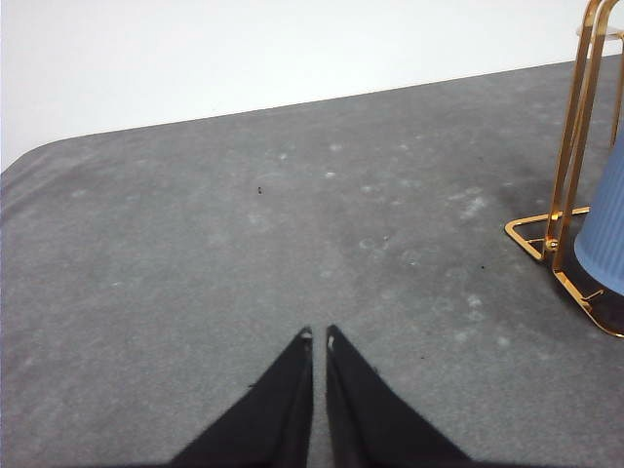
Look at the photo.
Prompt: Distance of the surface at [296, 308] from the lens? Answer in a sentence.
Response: The camera is separated from the surface at [296, 308] by 30.8 centimeters.

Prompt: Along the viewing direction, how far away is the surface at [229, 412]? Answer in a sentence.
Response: The surface at [229, 412] is at a depth of 8.1 centimeters.

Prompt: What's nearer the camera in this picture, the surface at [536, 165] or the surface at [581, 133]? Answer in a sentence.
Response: In the depth comparison of the surface at [536, 165] and the surface at [581, 133], the closer one is the surface at [581, 133].

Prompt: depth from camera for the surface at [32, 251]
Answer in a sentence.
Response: From where the picture was taken, the surface at [32, 251] is about 41.5 centimeters away.

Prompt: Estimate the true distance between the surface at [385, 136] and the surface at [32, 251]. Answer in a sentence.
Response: Between the surface at [385, 136] and the surface at [32, 251], the distance is 39.6 centimeters.

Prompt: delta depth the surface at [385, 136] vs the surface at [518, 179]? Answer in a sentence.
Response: Relative to the surface at [518, 179], the surface at [385, 136] is further back by 12.5 centimeters.

